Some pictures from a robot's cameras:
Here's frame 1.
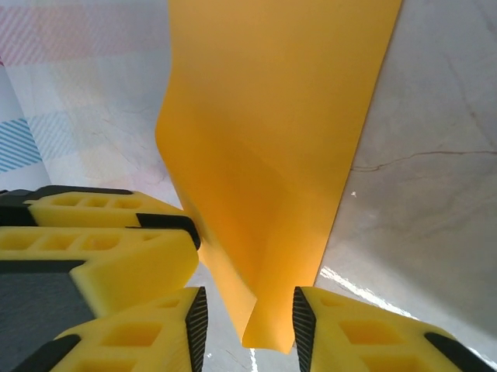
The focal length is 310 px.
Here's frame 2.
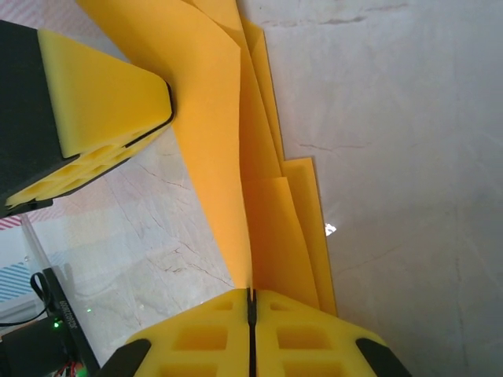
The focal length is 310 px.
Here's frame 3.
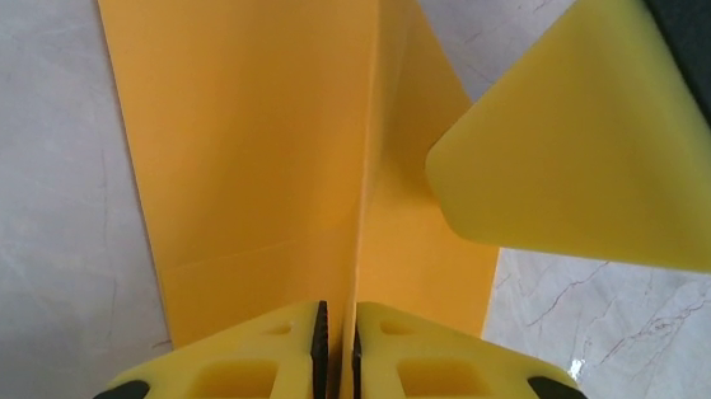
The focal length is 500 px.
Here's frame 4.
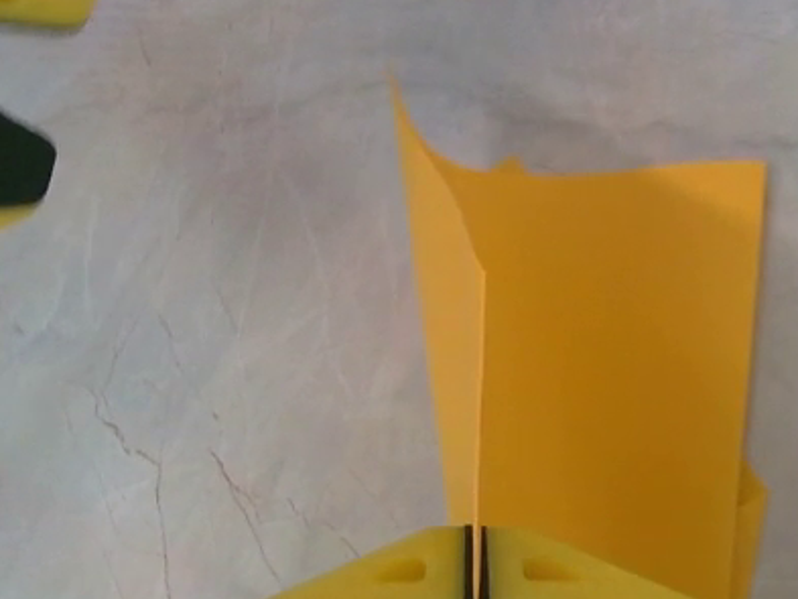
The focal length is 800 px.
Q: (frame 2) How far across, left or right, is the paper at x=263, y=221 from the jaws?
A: 0.003 m right
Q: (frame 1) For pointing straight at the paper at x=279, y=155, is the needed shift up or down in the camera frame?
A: up
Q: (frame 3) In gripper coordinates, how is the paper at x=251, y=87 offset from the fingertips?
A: 0.019 m left, then 0.033 m up, then 0.041 m forward
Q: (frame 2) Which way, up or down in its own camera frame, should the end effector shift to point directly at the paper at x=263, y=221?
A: up
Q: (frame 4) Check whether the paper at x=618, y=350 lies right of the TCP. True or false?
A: true
